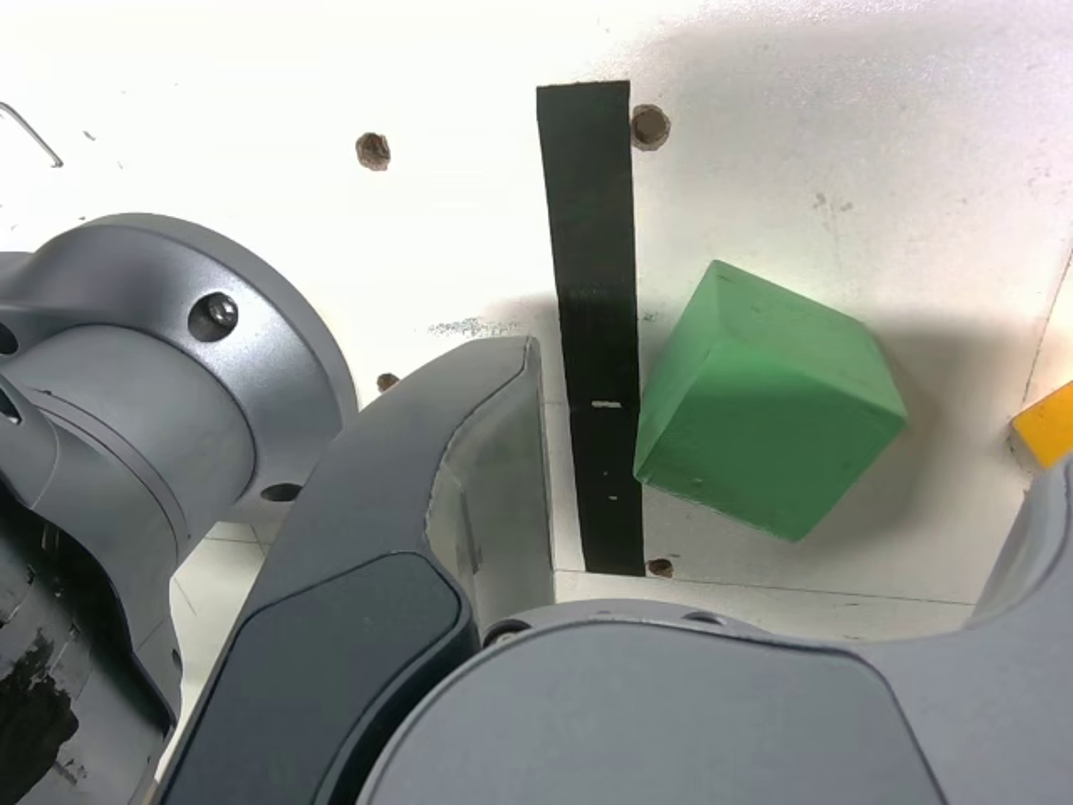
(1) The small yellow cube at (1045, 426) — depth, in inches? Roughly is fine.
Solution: around 6 in
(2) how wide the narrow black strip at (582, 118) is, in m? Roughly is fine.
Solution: around 0.02 m
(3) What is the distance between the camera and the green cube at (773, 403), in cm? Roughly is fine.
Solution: around 12 cm
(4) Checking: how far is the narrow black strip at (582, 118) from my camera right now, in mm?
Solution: around 141 mm
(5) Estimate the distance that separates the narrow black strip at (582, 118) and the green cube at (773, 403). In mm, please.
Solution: around 73 mm
